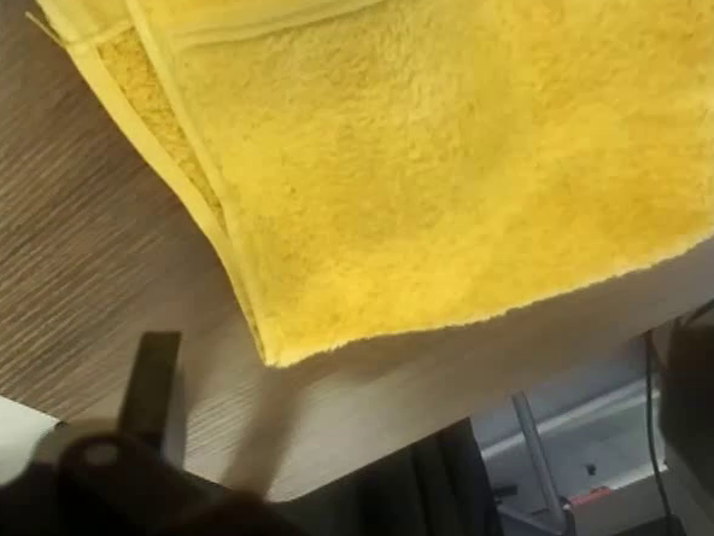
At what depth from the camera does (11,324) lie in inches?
12.86

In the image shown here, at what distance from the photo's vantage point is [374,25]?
231mm

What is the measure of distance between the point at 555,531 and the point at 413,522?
37.6 centimetres

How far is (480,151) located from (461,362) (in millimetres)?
148

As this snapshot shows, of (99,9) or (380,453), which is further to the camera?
(380,453)

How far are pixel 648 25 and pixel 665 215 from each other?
0.068 metres

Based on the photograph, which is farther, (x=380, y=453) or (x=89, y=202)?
(x=380, y=453)

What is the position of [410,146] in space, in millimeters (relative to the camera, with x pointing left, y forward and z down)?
(-15, 264, -36)

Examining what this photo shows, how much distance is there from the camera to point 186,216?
11.75 inches

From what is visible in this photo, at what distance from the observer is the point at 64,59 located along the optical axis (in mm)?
243

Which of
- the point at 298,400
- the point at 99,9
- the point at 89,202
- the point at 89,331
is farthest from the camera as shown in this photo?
the point at 298,400

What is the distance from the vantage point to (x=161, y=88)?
238mm

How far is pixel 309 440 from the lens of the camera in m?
0.432

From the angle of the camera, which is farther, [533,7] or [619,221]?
[619,221]

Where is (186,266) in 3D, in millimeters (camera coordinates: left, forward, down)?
(62, 318, -1)

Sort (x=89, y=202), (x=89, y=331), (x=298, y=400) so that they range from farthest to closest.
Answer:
(x=298, y=400)
(x=89, y=331)
(x=89, y=202)

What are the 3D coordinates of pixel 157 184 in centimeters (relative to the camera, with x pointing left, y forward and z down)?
(6.5, 28.5, -2.7)

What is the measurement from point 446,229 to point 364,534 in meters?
0.750

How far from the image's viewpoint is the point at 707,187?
0.932 ft

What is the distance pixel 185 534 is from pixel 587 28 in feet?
0.658

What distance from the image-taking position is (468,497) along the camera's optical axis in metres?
0.996

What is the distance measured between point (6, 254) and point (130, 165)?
0.061m

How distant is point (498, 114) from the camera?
0.265 metres
